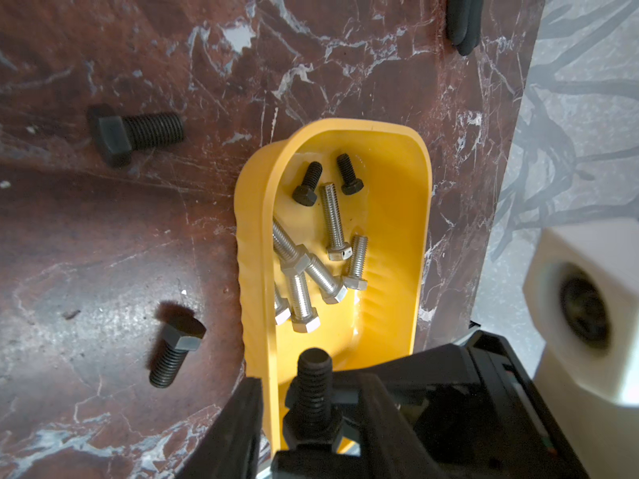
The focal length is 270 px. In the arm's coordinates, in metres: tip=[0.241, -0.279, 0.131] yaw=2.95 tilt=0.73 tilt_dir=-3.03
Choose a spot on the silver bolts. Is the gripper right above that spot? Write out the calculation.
Silver bolts: at (334, 220)
Spot straight below the gripper: (307, 388)
Error right in the image ≈ 0.116 m
Error up in the image ≈ 0.027 m
Image right, in the arm's axes = (cos(yaw), sin(yaw)) = (cos(2.95), sin(2.95)) = (-0.982, 0.190)
Image up, in the arm's axes = (-sin(yaw), cos(yaw)) = (-0.190, -0.982)
Move = error right × image right + error up × image up = 0.116 × (-0.982, 0.190) + 0.027 × (-0.190, -0.982) = (-0.119, -0.004) m
Goal = tip + move = (0.241, -0.279) + (-0.119, -0.004) = (0.122, -0.283) m
Distance to move = √((-0.119)² + (-0.004)²) = 0.119 m
Lined up (within 0.02 m)? 0.119 ≥ 0.02, so no
